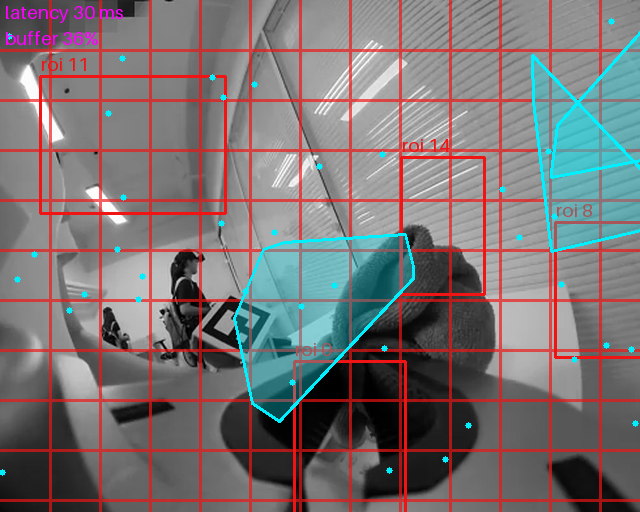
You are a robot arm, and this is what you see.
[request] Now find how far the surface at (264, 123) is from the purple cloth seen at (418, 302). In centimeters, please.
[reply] Around 132 cm
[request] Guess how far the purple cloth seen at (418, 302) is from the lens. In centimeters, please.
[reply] Around 8 cm
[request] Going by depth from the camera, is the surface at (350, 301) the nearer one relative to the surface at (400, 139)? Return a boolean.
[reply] True
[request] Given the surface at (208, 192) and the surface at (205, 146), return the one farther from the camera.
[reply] The surface at (208, 192)
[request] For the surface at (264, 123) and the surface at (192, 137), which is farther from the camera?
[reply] The surface at (192, 137)
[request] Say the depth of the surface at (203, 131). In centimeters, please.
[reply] Around 252 cm
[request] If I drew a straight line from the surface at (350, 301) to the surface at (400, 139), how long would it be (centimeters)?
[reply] Around 54 cm
